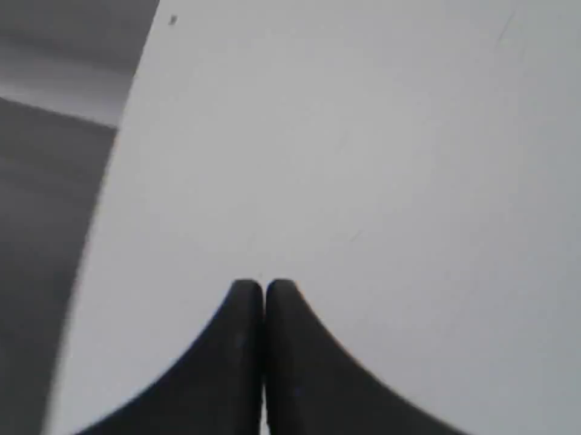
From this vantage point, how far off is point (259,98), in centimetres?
32.7 centimetres
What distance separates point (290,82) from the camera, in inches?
12.2 inches
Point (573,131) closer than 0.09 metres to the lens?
No
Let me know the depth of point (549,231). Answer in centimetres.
21.8 centimetres
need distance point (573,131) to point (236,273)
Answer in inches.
8.0 inches
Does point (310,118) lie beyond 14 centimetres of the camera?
Yes
